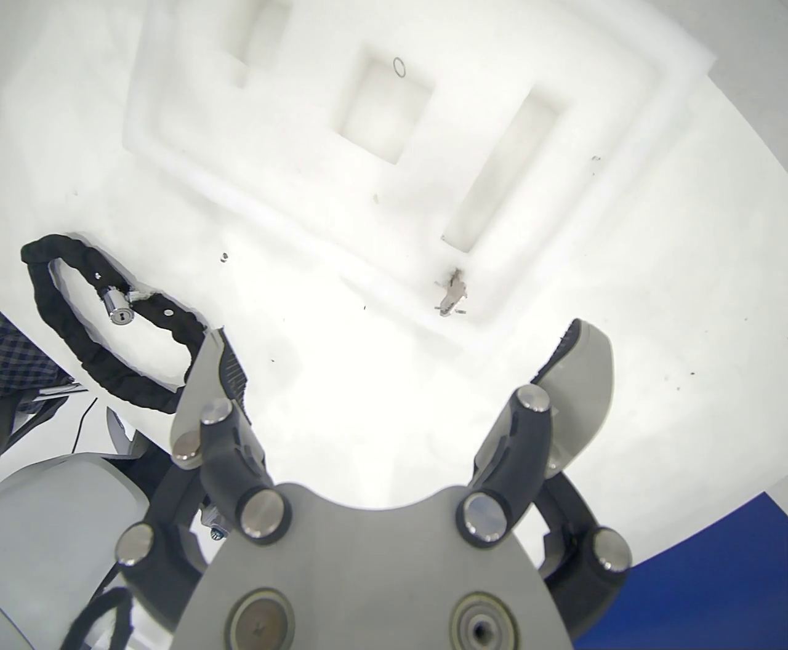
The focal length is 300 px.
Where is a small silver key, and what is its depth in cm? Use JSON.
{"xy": [454, 293], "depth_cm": 19.9}
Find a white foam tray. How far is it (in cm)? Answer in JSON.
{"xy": [203, 167], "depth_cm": 19.9}
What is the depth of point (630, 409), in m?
0.236
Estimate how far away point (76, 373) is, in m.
0.350
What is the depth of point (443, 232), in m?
0.191
